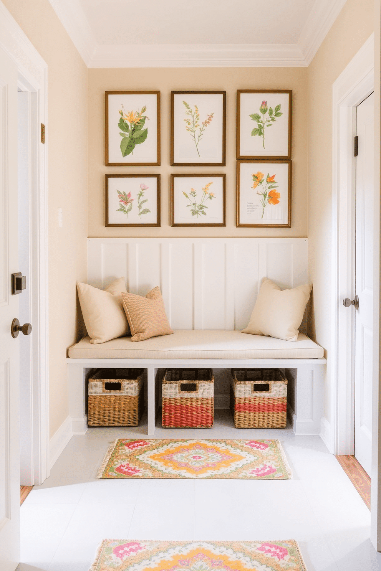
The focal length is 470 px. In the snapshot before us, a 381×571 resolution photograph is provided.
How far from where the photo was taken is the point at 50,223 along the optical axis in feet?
8.38

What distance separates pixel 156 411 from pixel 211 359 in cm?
74

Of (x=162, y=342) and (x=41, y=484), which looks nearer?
(x=41, y=484)

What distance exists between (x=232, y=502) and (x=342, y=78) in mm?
2266

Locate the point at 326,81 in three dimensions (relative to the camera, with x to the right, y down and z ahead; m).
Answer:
(0.85, -1.28, 2.91)

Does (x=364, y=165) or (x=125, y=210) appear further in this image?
(x=125, y=210)

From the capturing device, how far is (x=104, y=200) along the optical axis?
3.52 m

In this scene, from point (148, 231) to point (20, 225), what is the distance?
4.47 feet

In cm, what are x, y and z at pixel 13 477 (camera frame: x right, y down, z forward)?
(-65, 71, 171)

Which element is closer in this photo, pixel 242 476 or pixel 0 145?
pixel 0 145

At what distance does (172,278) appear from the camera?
3537 mm

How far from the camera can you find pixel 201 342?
3.14 meters

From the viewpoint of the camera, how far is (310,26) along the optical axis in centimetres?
299

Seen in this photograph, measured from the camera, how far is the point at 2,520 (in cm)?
162

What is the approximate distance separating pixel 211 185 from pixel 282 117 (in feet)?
2.36

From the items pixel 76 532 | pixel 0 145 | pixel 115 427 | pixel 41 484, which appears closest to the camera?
pixel 0 145

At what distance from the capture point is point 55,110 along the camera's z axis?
8.65ft

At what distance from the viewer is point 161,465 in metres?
2.56

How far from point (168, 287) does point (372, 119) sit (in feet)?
5.92

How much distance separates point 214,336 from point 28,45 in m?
2.09

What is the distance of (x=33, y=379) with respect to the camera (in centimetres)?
235

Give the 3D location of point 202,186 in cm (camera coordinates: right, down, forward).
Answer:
(9, -75, 350)

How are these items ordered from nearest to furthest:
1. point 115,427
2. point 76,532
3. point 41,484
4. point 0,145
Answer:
1. point 0,145
2. point 76,532
3. point 41,484
4. point 115,427
